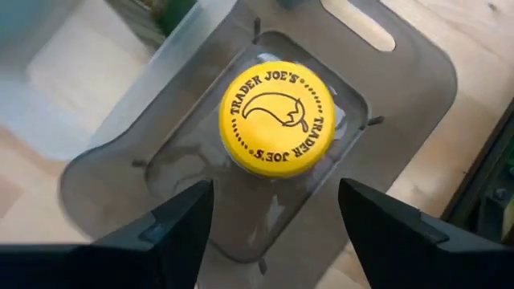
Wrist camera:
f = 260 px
In this photo, of the yellow-lidded jar and the grey tray, the more distant one is the grey tray.
The real width of the yellow-lidded jar is roughly 4.9 cm.
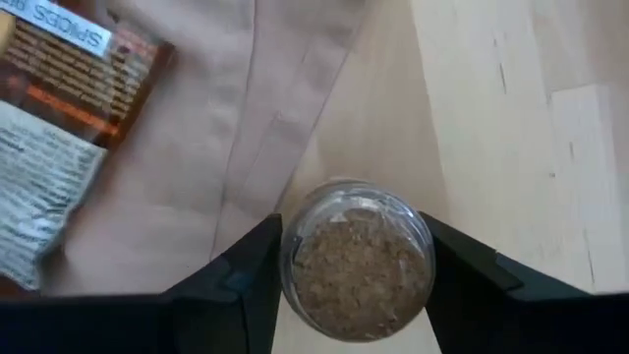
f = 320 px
The real width of the jar is roughly 3.7 cm.
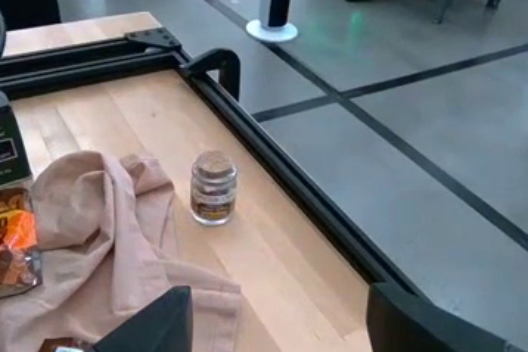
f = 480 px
The real width of the tan-lidded jar is roughly 4.0 cm.
